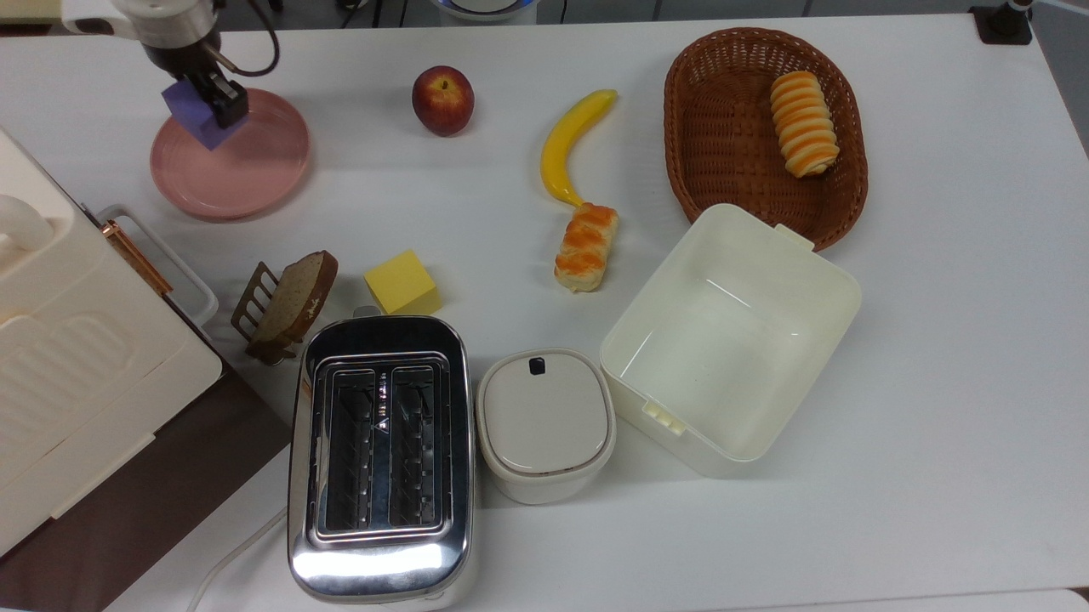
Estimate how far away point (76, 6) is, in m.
0.68
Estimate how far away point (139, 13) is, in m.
0.67
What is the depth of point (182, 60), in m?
0.74
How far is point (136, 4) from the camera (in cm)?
65.8
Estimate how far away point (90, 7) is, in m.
0.68
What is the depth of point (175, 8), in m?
0.67
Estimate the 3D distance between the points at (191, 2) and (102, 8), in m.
0.08
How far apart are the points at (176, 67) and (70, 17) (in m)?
0.10
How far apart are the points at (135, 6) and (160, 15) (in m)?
0.02
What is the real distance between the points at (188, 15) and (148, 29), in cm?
3.9
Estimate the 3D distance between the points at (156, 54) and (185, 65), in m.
0.03
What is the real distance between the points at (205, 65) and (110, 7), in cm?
10.3
